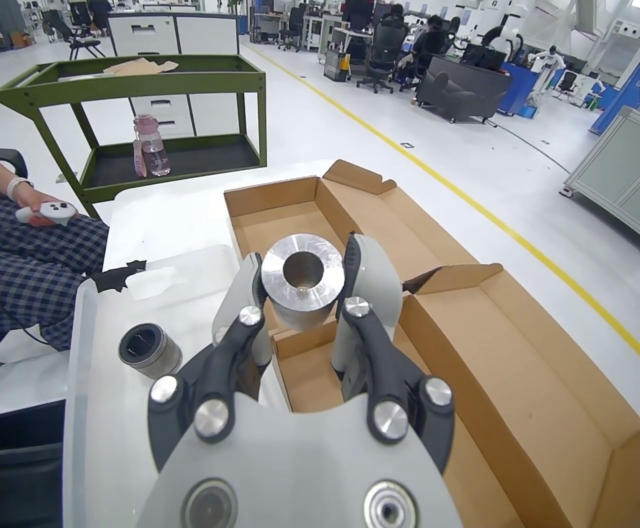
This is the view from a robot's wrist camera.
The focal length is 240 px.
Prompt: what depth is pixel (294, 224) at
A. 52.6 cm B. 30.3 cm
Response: A. 52.6 cm

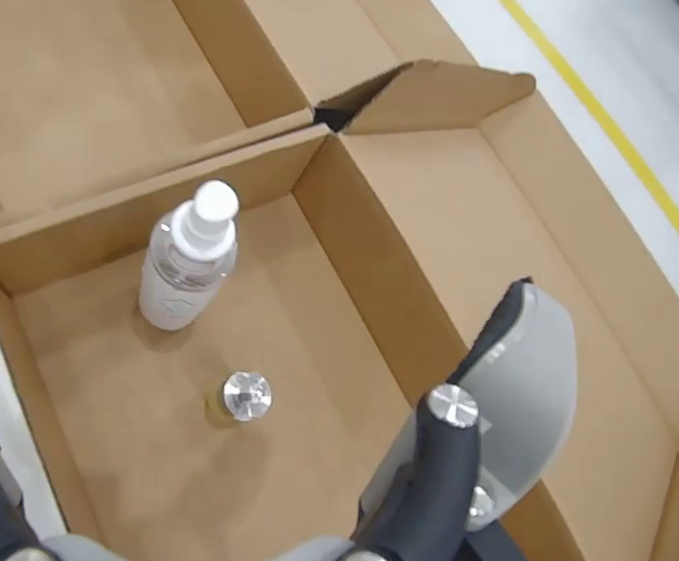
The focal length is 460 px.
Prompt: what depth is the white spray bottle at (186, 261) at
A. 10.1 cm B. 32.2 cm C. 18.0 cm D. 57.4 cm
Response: C. 18.0 cm

